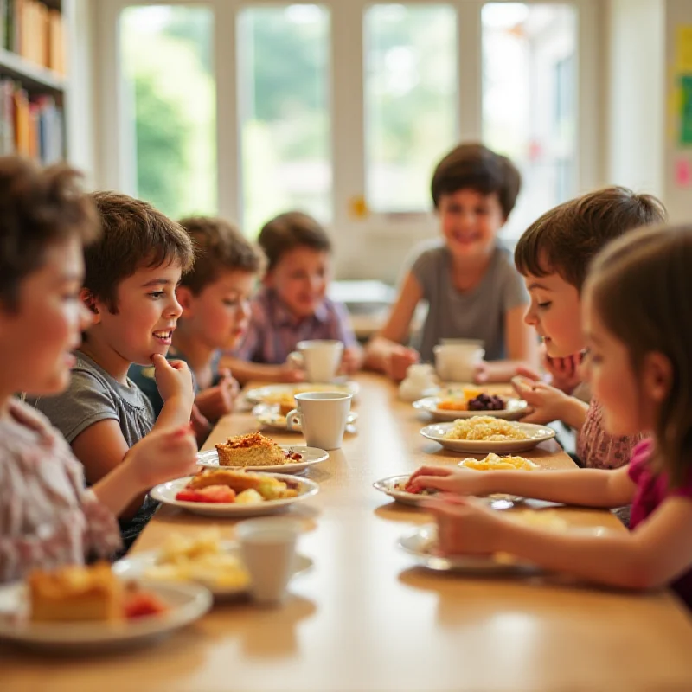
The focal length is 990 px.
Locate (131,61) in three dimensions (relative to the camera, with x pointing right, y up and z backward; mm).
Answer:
(-996, 1321, -4586)

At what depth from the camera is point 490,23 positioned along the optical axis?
4.55m

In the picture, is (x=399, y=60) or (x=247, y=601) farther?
(x=399, y=60)

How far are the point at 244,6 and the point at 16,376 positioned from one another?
3.79 m

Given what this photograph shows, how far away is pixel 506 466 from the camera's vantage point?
4.70 ft

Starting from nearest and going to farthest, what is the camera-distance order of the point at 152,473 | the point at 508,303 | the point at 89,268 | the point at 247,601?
the point at 247,601 < the point at 152,473 < the point at 89,268 < the point at 508,303

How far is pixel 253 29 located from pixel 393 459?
11.0ft

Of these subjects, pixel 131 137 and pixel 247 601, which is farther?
pixel 131 137

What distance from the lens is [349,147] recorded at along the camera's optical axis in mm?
4547

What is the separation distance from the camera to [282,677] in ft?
2.58

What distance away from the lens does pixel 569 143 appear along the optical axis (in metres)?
4.68

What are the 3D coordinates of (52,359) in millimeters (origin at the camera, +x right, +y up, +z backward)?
(-303, -14, -1019)

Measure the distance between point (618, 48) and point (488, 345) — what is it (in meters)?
1.95

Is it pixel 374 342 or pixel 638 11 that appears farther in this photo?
pixel 638 11

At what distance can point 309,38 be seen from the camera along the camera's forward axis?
453cm

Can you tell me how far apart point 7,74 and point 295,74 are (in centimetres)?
140

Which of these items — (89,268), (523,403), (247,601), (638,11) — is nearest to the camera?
(247,601)

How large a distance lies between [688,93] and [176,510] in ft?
10.9

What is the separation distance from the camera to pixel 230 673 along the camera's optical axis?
0.80 meters

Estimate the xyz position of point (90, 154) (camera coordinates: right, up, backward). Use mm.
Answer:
(-1162, 871, -4484)

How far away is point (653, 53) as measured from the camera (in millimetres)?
3977

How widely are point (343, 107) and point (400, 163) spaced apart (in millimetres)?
368

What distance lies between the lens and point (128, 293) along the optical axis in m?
1.74
